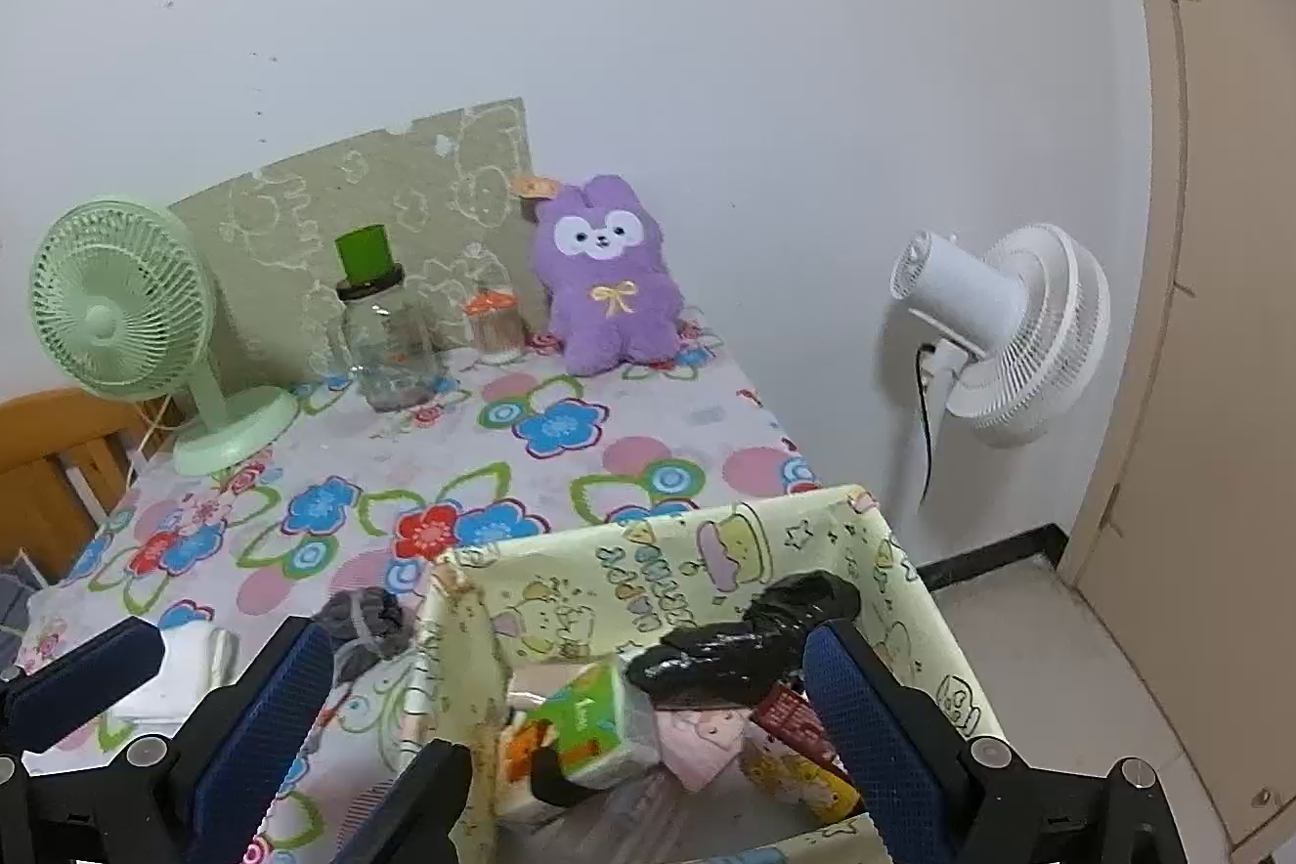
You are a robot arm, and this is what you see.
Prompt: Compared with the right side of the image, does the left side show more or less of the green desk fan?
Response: More.

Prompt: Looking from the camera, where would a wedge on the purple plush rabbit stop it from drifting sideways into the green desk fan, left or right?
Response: Left.

